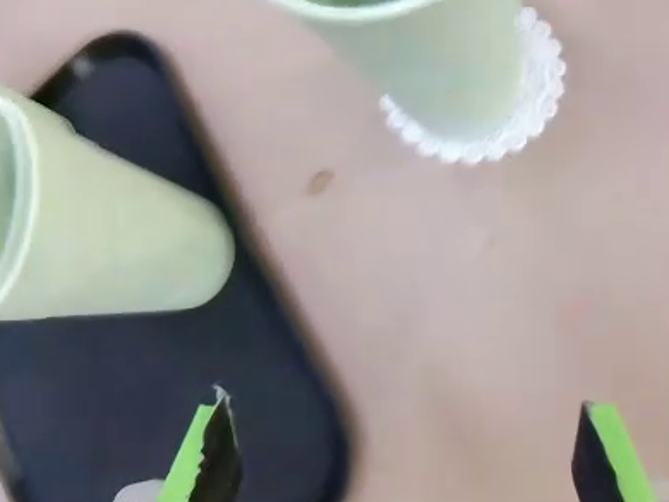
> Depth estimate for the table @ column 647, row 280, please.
267 mm
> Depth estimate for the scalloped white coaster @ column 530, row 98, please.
295 mm
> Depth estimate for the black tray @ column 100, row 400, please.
367 mm
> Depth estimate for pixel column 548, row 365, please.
280 mm
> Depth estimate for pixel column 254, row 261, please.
325 mm
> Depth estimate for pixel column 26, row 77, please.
427 mm
